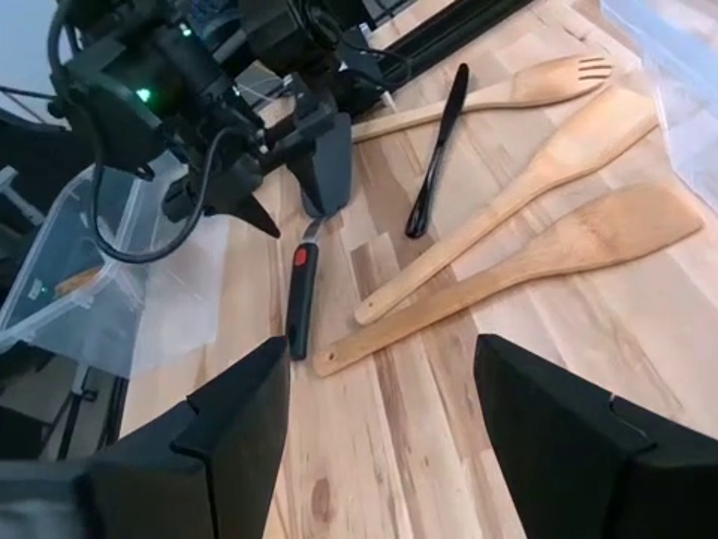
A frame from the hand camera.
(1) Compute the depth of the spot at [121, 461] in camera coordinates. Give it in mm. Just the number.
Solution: 55
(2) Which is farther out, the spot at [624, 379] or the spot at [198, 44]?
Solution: spot at [198, 44]
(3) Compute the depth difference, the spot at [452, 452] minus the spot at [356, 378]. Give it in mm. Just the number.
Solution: -75
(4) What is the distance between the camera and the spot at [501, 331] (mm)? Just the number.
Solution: 354
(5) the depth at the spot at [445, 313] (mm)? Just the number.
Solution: 383
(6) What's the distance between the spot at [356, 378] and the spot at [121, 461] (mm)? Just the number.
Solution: 353
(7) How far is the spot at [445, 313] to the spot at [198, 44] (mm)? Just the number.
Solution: 282
